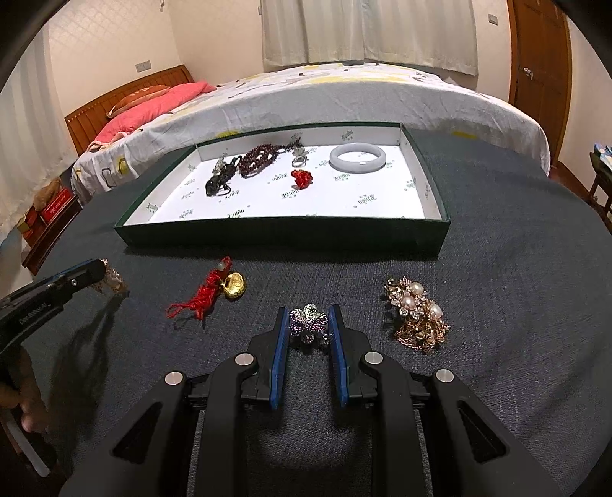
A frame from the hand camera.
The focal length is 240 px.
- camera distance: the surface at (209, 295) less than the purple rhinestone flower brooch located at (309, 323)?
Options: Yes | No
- No
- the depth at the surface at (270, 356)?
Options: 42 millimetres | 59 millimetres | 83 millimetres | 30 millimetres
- 83 millimetres
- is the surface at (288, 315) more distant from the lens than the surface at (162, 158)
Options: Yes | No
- No
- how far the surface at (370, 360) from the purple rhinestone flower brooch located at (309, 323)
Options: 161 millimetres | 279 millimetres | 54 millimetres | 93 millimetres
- 54 millimetres
